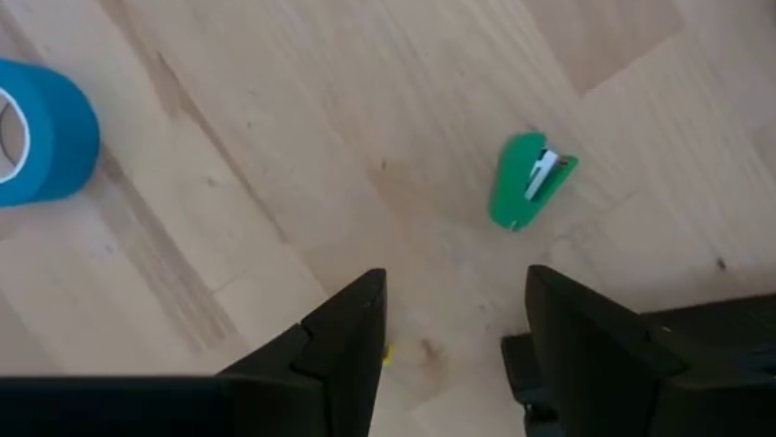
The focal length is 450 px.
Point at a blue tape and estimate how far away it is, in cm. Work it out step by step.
Pixel: (49, 173)
Edge pixels: (36, 66), (36, 200)
Size in the image = 200 - 66 = 134 px
Actual size ≈ 5.7 cm
Distance = focal length * actual size / size in the image = 450 * 5.7 / 134 = 19.1 cm
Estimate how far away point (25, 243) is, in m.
0.214
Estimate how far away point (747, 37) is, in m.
0.174
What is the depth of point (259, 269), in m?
0.206
